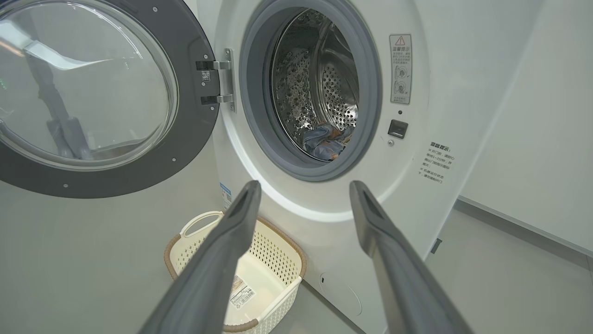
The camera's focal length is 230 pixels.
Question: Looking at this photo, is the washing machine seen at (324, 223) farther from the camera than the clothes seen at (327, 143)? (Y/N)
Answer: N.

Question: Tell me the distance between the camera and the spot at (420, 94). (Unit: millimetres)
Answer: 267

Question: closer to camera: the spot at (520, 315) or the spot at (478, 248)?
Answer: spot at (520, 315)

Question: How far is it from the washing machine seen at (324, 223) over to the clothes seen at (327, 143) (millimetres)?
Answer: 225

